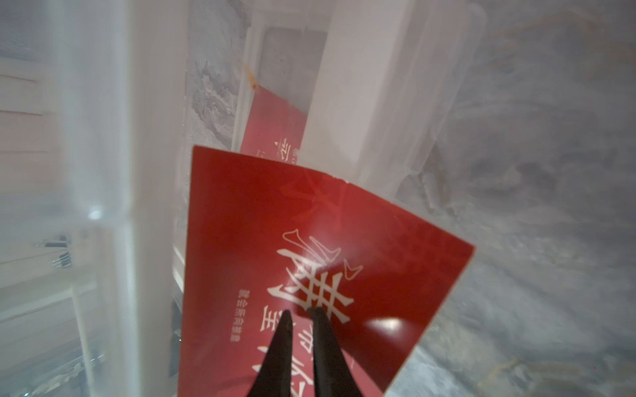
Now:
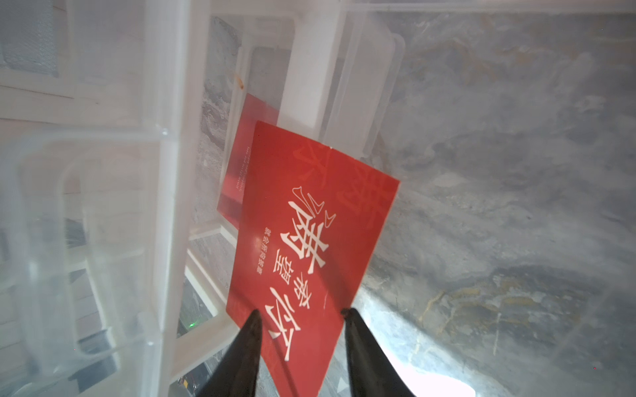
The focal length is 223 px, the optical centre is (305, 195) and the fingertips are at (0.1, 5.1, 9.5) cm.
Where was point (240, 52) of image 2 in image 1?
[250, 35]
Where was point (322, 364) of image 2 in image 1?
out of view
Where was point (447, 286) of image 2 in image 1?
[525, 353]
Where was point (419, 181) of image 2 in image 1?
[492, 212]
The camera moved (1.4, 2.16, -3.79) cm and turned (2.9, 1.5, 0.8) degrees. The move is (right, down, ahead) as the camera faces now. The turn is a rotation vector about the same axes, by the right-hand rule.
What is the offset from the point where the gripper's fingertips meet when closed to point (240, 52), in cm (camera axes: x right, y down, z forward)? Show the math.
Match in image 1: (250, 35)
Lens distortion: small
Corrected for the turn = (250, 35) rotated by (-2.9, -1.5, -0.8) degrees = (244, 51)
Disparity in x = 244 - 240 = 4 px, too small to triangulate
Depth by eye ≈ 25.3 cm
Right of the camera ≈ -7.3 cm
Down from the camera ≈ -15.2 cm
From the fingertips = (right, down, depth) - fingertips = (-7.3, -15.2, 25.3) - (0.1, 5.1, 9.5) = (-7.4, -20.3, 15.8) cm
Would closing now pinch that exact spot? no
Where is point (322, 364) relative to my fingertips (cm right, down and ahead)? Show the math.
Match in image 1: out of view, so can't triangulate
Depth by eye ≈ 10.3 cm
Right of the camera ≈ 0.8 cm
Down from the camera ≈ 7.3 cm
From the fingertips = (right, down, depth) - fingertips = (0.8, 7.3, 10.3) - (0.1, 5.1, 9.5) = (0.7, 2.2, 0.8) cm
Would closing now pinch that exact spot? no
